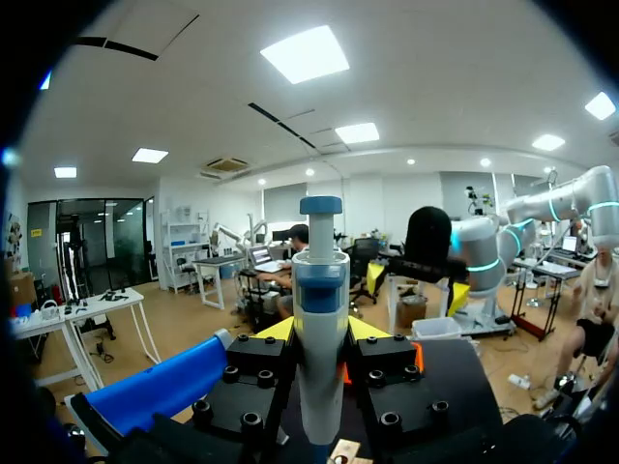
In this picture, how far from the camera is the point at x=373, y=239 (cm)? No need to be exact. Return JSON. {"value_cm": 331}
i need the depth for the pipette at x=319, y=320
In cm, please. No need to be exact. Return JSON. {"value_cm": 9}
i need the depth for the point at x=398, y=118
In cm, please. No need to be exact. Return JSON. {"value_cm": 230}
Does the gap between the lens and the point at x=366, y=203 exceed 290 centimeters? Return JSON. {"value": true}
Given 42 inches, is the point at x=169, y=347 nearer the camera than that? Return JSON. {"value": false}
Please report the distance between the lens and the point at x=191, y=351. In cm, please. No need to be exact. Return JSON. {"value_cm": 21}
